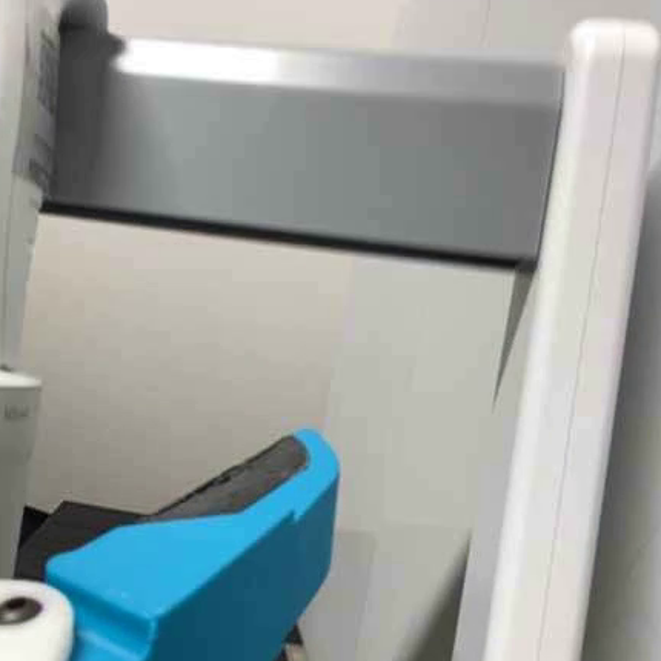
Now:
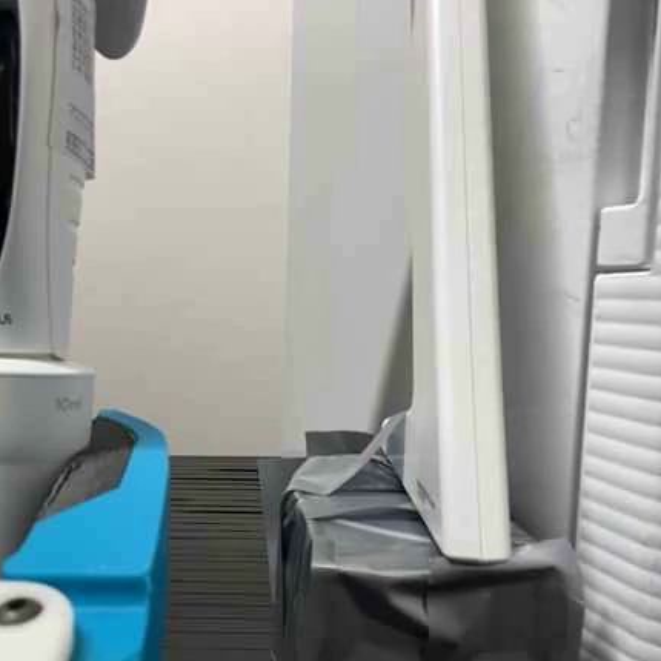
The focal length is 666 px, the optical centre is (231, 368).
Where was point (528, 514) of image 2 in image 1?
out of view
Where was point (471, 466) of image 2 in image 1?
out of view
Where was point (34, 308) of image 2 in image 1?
moved
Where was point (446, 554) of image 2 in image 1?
out of view
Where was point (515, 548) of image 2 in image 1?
out of view
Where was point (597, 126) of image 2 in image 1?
out of view
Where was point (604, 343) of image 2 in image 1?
out of view
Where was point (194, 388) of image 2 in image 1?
[227, 438]
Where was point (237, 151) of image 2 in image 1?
hidden
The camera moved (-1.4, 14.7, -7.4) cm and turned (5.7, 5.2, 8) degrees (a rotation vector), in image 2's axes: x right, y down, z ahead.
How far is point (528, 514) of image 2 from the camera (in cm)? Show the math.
Match in image 1: out of view, so can't triangulate
Depth by eye ≈ 25.9 cm
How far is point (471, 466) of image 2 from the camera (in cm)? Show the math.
Match in image 1: out of view, so can't triangulate
Depth by eye ≈ 20.9 cm
